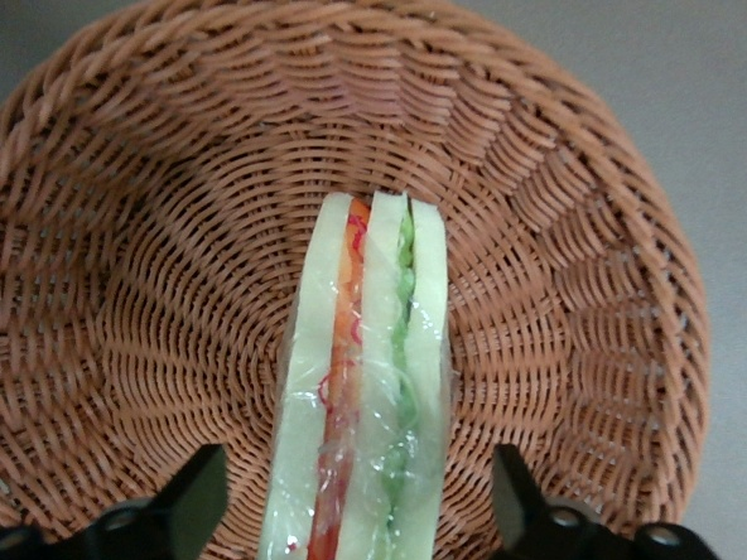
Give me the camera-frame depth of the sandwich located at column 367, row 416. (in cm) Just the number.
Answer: 14.8
